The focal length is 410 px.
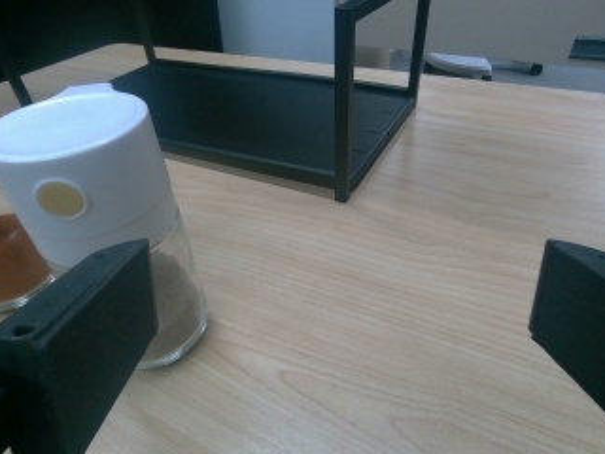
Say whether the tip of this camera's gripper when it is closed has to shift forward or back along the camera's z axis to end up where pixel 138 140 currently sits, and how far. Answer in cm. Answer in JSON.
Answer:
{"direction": "forward", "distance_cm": 2.8}

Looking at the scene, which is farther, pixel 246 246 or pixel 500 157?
pixel 500 157

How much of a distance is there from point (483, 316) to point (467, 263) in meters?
0.042

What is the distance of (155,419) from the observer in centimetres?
18.7

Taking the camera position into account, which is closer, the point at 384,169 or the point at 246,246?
the point at 246,246

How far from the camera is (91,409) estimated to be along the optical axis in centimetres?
6.7

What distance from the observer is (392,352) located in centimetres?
20.7

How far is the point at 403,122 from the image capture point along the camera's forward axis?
1.390 feet

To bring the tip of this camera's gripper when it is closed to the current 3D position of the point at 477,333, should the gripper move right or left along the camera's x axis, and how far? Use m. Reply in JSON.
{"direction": "right", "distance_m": 0.081}

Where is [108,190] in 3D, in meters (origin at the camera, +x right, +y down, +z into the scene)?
(-0.064, -0.012, 0.136)

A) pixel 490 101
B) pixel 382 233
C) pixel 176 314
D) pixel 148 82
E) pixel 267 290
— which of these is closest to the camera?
pixel 176 314

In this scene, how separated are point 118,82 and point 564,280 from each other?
0.624m

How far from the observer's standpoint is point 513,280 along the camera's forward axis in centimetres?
24.0

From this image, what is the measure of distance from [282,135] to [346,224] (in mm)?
142

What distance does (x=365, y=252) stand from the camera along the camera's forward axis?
0.882 ft

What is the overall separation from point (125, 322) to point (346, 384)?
0.461 feet

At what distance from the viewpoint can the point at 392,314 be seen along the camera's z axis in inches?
8.92

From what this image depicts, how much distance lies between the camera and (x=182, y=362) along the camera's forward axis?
8.28 inches

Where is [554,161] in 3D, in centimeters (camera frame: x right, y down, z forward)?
(21.4, -5.5, 34.5)

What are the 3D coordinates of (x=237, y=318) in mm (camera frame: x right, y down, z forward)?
(-36, 51, 231)

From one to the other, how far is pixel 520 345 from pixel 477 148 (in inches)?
8.57

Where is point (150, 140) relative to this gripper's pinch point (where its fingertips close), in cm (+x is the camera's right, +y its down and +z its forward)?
(-6.4, -3.7, 3.5)

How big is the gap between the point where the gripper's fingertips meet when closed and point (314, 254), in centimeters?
15.9

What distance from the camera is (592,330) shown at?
7.6 centimetres

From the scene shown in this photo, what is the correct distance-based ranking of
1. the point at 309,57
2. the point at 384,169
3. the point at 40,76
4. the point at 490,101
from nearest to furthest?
the point at 384,169 < the point at 490,101 < the point at 40,76 < the point at 309,57

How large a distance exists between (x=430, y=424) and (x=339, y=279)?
0.098 m

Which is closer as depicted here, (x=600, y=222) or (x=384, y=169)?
(x=600, y=222)
